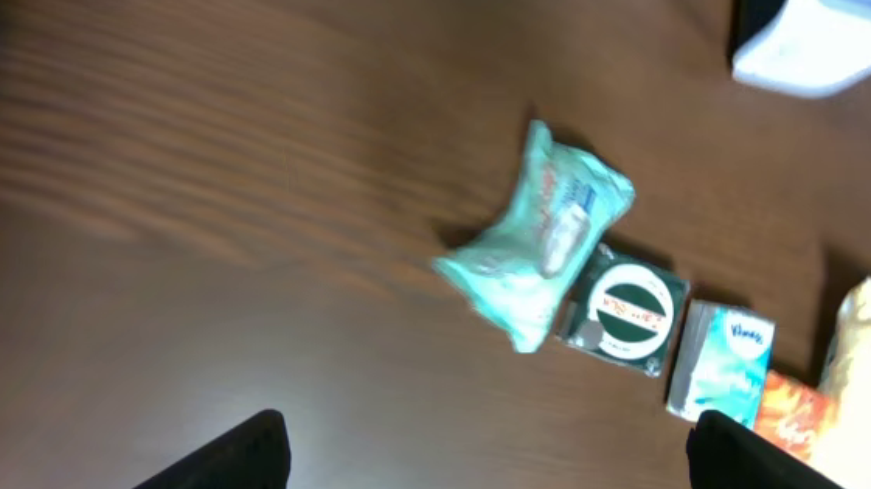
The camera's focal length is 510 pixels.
Operator: What translation, sideways and vertical only, points the jaws at the white barcode scanner? In cm, please.
Robot: Needs 19.6 centimetres to the right and 6.7 centimetres up to point at the white barcode scanner.
Operator: Where's the teal packet at [514, 269] relative to the claw, left or right?
Robot: Hmm, right.
Operator: the round label at [631, 306] less than 30 centimetres from the end effector fingertips
Robot: Yes
Operator: Ignoring left-right and up-down, how far ahead of the fingers along the gripper's pointing direction is the white barcode scanner? In cm, please.
Robot: Around 25.2 centimetres forward.
Operator: How far must you still advance to be level with the teal packet at [514, 269]? In cm, please.
Robot: 17.1 centimetres in the pointing direction.
